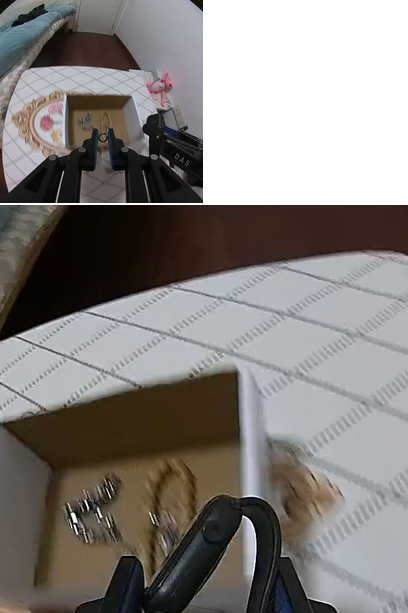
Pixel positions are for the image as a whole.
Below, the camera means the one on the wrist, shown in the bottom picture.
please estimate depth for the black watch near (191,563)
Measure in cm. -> 10.0
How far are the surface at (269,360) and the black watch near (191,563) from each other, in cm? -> 23.1
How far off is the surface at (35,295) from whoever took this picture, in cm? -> 139.3
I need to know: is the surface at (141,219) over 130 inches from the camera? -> no
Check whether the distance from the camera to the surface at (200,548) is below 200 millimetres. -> yes
